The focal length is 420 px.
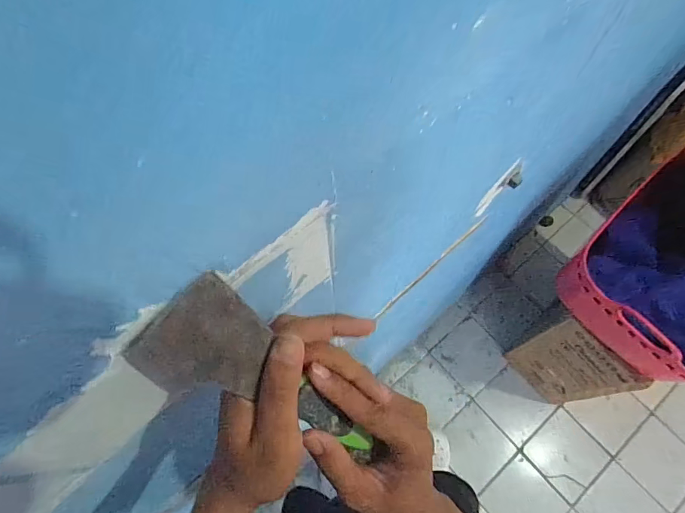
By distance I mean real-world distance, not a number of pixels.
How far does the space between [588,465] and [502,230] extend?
75.7cm

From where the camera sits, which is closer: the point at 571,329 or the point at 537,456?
the point at 571,329

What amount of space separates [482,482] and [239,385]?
1360mm

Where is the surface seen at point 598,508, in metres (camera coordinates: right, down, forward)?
(0.772, 0.763, 1.279)

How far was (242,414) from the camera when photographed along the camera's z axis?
0.24 meters

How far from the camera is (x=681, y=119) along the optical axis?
1.29 m

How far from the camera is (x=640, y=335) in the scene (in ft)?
2.70

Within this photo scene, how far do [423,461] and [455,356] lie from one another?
1.20 metres

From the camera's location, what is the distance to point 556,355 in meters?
1.16

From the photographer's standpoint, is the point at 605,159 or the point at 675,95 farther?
the point at 605,159

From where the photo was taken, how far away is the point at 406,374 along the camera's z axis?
1.42 m

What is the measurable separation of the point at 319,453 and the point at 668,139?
1564 mm

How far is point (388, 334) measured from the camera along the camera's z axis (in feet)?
4.60

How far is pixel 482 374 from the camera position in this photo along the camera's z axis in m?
1.41

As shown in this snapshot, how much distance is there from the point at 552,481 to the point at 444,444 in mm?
374

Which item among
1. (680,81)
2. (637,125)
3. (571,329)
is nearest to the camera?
(571,329)

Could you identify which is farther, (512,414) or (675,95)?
(512,414)

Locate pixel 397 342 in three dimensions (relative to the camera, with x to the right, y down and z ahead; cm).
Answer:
(18.1, 28.6, 140.4)

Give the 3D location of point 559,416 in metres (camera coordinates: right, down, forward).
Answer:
(0.689, 0.507, 1.343)

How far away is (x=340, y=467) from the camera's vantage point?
0.854ft

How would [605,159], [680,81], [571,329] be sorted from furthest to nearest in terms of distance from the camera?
[605,159] → [680,81] → [571,329]

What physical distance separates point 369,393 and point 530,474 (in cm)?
133.6

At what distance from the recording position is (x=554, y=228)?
5.205 feet
